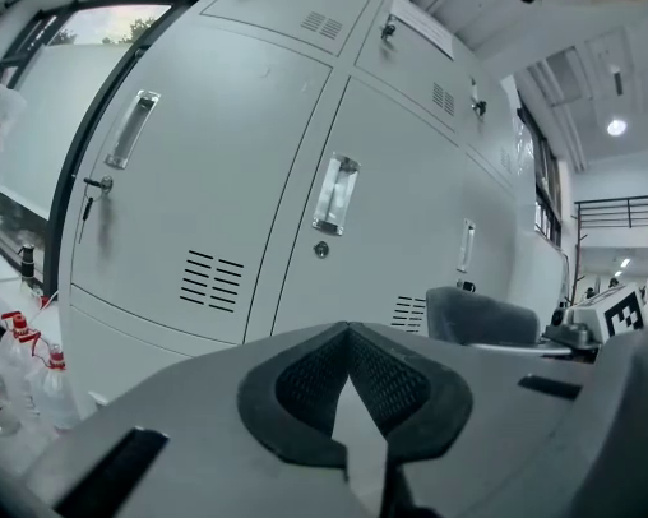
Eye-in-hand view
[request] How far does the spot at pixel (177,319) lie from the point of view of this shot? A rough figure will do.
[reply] 21 centimeters or so.
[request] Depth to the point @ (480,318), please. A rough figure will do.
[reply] I'd say 15 centimeters.
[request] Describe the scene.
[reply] A bank of pale grey metal lockers with vent slots and shiny recessed handles fills most of the view, with a gripper's dark jaws in the foreground. Clear bottles with red tops stand at the left near a window. At the right are a dark chair back, a box with a black-and-white pattern, and a bright room with ceiling lights.
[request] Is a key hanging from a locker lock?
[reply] Yes, on the left locker door.
